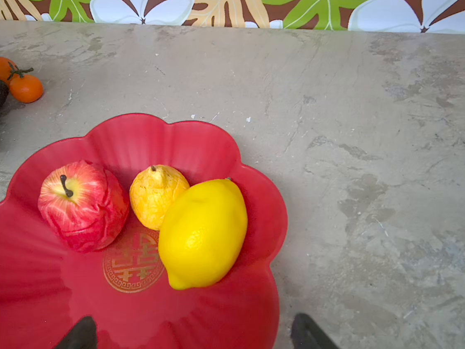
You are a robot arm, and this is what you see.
Q1. Tell me whether the red fruit bowl @ (185, 345) is left or right of the red apple @ (83, 200) in the image.
A1. right

Q2. The red apple @ (83, 200) is the destination. Which way should the large yellow lemon @ (205, 226) be pushed: left or right?
A2. left

Q3. Is the large yellow lemon @ (205, 226) wider than 5 cm across? (yes/no)
A3. yes

